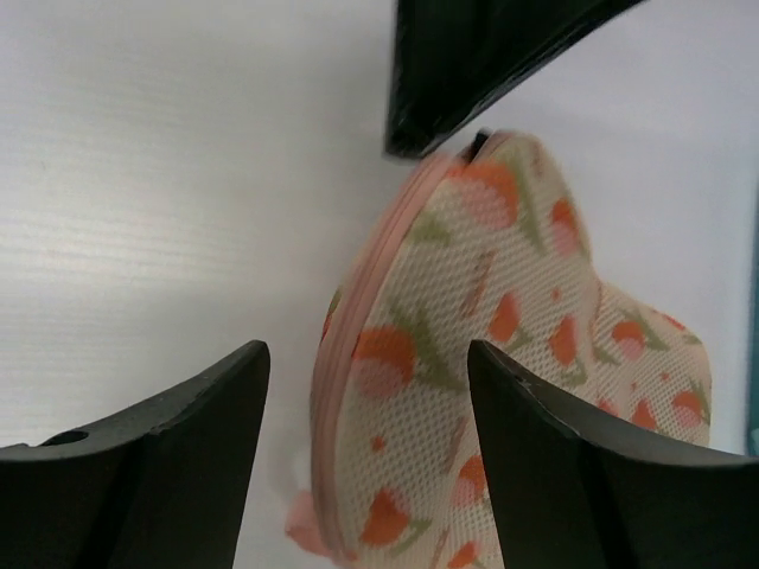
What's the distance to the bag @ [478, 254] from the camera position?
0.150 metres
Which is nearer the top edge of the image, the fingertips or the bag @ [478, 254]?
the bag @ [478, 254]
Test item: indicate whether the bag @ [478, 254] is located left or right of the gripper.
right
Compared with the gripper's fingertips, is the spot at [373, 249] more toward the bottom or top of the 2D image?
top
